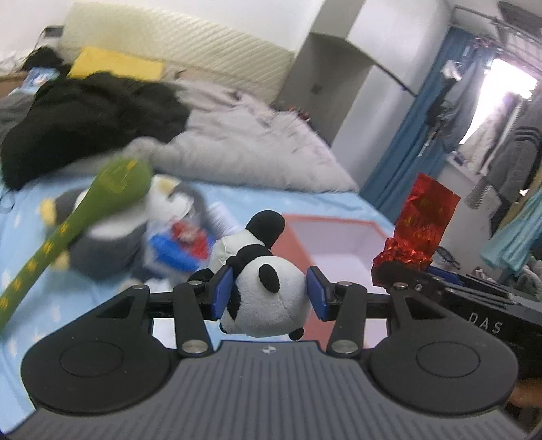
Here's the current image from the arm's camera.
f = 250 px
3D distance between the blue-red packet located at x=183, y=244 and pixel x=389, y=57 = 2.039 m
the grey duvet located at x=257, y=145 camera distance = 0.783 m
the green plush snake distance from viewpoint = 0.297 m
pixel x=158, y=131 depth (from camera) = 0.602 m
